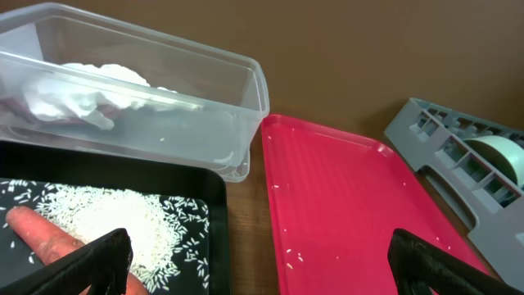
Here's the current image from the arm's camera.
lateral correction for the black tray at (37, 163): left
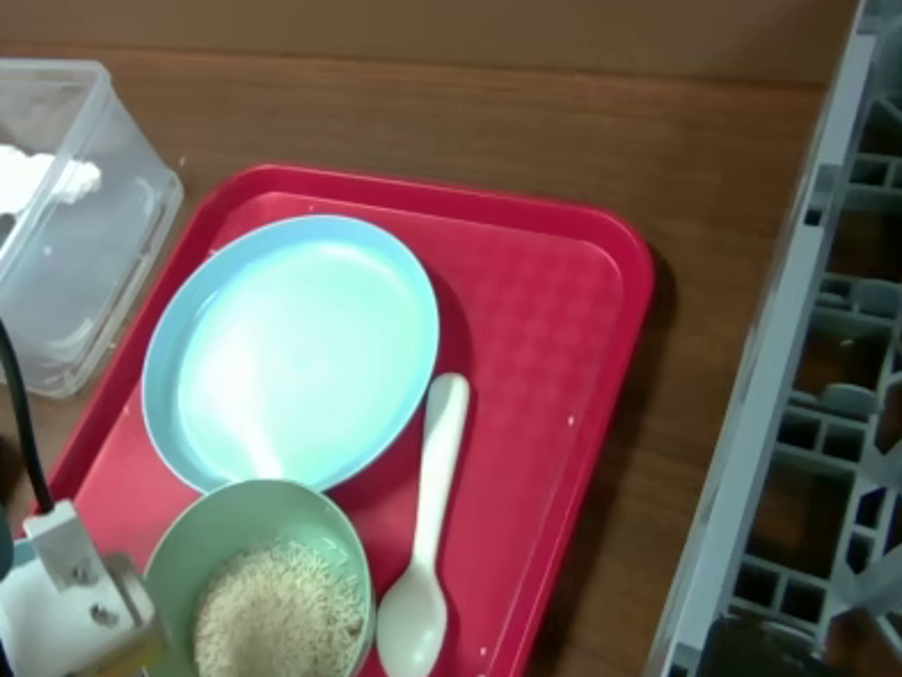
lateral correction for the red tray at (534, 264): right
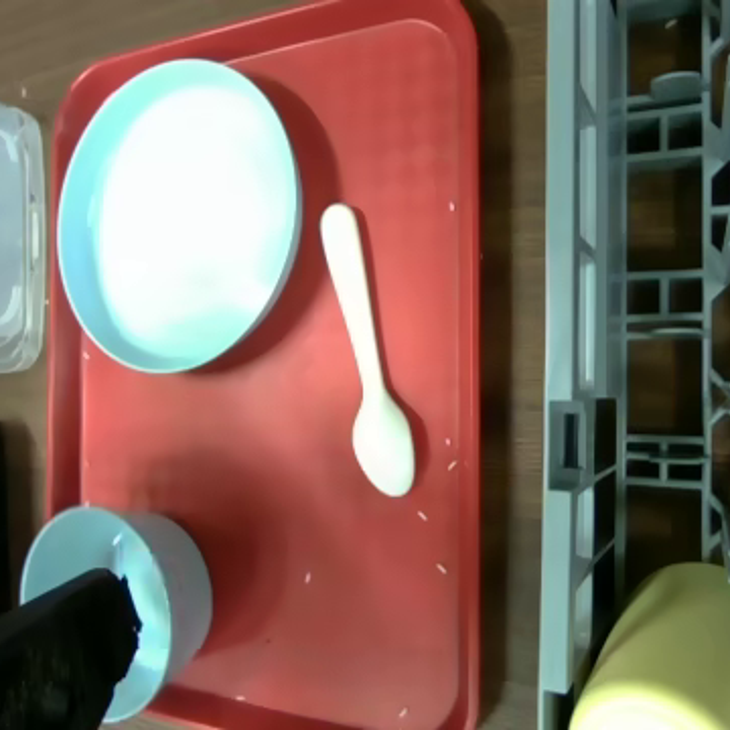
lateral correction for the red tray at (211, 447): left
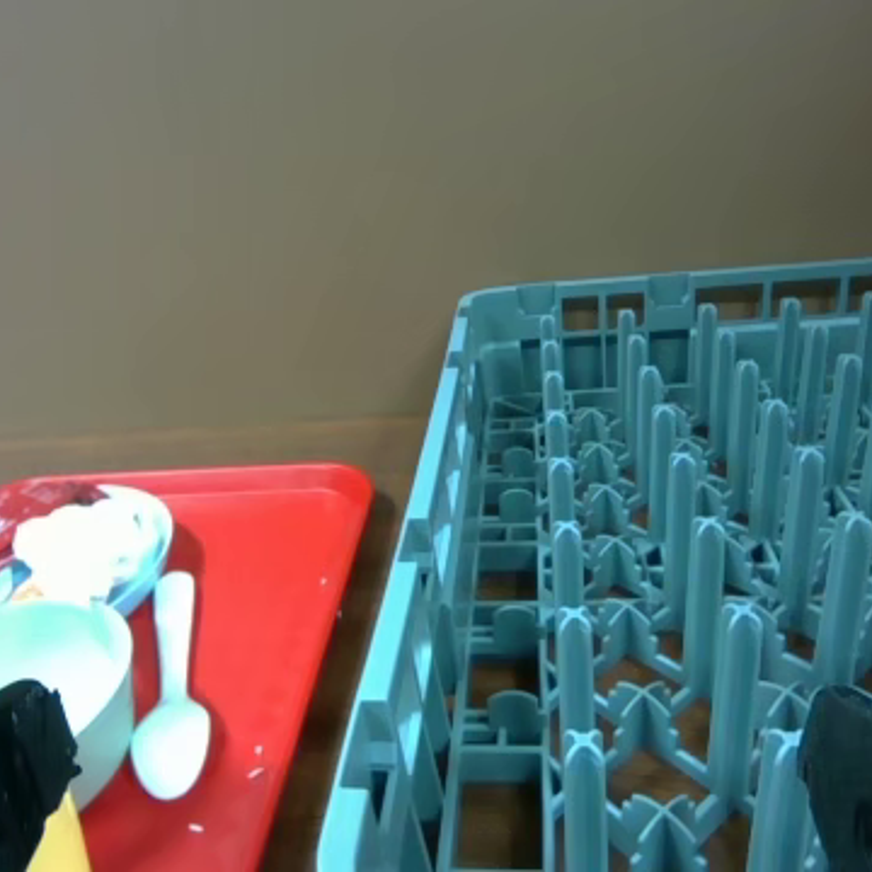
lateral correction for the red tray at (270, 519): left
